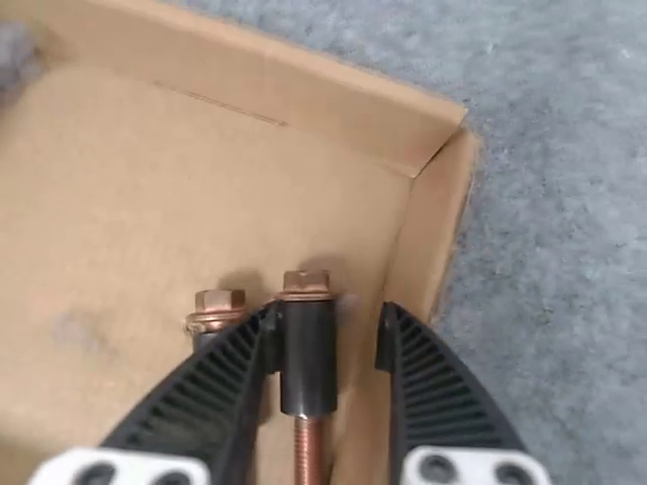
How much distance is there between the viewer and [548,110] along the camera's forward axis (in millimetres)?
189

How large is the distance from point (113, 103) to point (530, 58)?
0.551 ft

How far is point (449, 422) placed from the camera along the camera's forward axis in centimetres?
8.8

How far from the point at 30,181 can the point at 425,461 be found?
0.161 metres

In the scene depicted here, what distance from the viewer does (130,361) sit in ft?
0.506

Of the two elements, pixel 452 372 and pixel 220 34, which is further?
pixel 220 34

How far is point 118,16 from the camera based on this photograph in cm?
13.7

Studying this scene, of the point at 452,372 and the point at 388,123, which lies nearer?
the point at 452,372

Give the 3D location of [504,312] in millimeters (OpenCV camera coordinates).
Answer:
(64, 26, 171)

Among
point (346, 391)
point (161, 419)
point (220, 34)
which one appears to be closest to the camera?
point (161, 419)

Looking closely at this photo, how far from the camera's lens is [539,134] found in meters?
0.186

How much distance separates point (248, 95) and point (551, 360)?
0.482ft

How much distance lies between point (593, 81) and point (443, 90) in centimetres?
6.7

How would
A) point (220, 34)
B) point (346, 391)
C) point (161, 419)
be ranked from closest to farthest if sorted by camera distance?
1. point (161, 419)
2. point (220, 34)
3. point (346, 391)

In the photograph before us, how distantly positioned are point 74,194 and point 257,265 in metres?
0.070

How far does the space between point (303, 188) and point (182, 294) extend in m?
0.058

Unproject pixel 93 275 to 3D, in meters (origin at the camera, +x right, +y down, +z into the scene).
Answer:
(-0.083, 0.011, 0.159)

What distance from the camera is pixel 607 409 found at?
0.168m

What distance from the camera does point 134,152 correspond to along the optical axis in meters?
0.168

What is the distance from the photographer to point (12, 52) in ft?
0.513

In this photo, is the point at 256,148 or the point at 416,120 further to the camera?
the point at 256,148

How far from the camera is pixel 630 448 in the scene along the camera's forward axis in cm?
16.6

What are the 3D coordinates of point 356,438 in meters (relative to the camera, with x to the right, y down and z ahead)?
(0.007, 0.062, 0.146)
